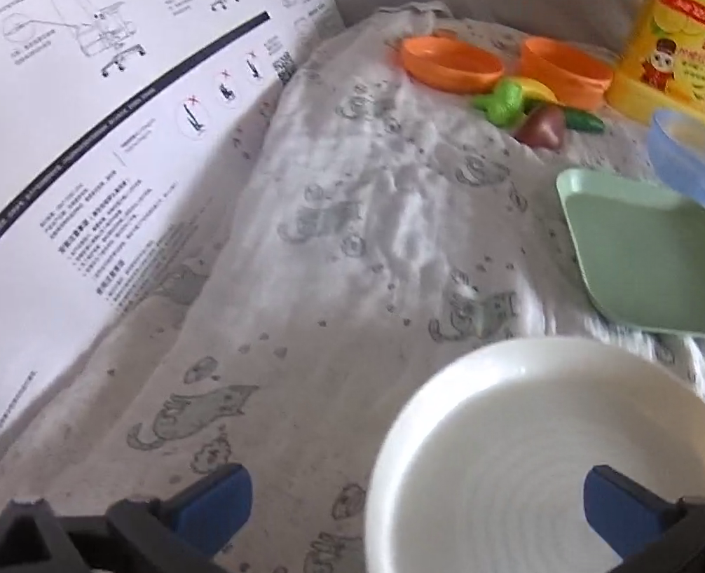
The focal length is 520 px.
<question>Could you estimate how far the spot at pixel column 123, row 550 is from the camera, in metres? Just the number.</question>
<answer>0.079</answer>
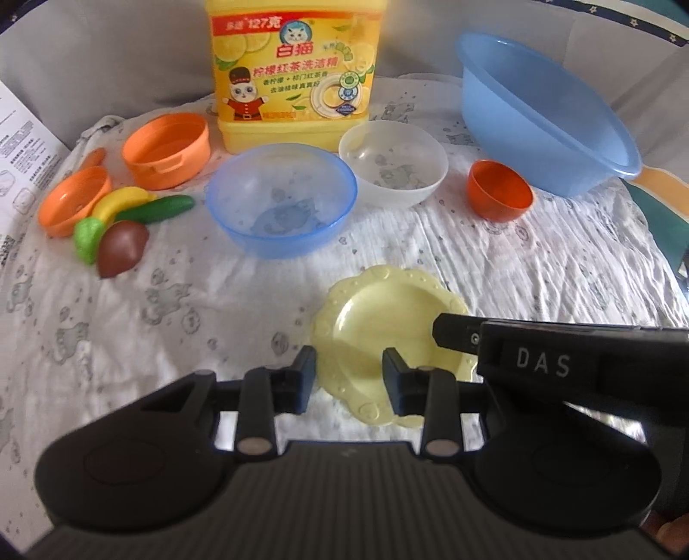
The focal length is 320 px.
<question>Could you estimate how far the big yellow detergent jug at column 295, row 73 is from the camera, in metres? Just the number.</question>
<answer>0.226</answer>
